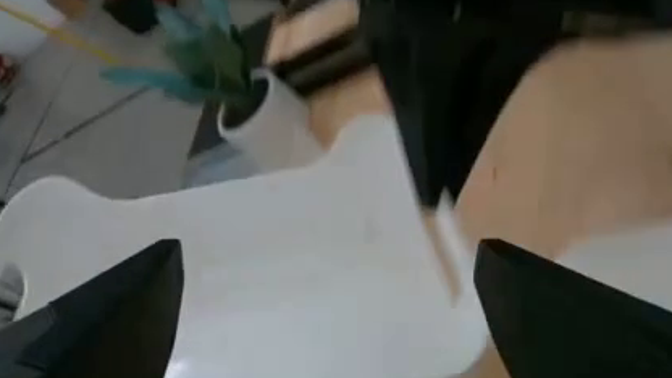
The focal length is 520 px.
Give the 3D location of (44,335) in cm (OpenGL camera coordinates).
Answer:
(-3.7, -1.9, -6.4)

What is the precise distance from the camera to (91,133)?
12.351ft

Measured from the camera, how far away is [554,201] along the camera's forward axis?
41.2 cm

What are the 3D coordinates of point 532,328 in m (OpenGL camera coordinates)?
(0.032, -0.023, -0.091)

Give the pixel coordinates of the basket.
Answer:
(246, 285)

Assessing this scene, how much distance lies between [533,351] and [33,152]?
195.68 inches

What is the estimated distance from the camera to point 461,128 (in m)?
0.20

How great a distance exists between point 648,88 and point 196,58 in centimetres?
40.8

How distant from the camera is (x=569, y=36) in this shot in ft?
0.63

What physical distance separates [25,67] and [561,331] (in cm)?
558.7

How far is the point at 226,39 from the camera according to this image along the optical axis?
1.829ft

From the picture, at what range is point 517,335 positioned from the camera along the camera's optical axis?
3.76 inches

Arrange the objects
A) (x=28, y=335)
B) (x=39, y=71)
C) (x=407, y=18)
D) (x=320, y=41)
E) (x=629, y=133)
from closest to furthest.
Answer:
1. (x=28, y=335)
2. (x=407, y=18)
3. (x=629, y=133)
4. (x=320, y=41)
5. (x=39, y=71)

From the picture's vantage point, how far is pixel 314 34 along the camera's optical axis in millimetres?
734

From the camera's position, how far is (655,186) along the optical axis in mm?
374

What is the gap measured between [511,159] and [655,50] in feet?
0.43

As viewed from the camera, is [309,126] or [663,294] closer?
[663,294]

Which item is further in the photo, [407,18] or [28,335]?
[407,18]
